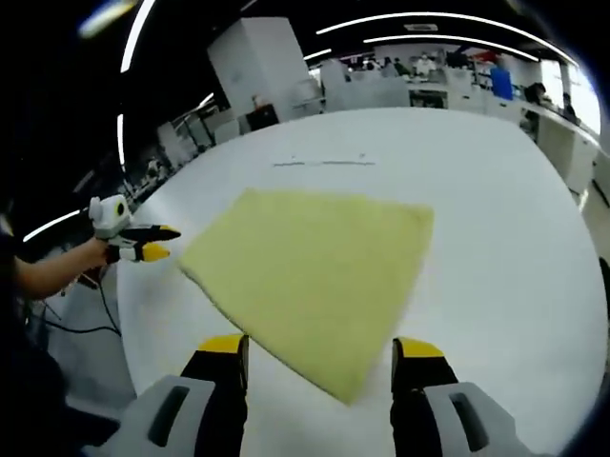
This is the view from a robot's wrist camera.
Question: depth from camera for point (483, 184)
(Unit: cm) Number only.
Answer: 21.9

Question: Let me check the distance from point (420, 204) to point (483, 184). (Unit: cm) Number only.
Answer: 12.9

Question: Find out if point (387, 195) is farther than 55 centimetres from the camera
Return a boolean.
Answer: False

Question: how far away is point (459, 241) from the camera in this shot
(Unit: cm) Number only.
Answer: 17.5

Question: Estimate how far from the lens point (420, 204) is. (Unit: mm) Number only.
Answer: 232

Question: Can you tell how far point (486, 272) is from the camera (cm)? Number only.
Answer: 14.0

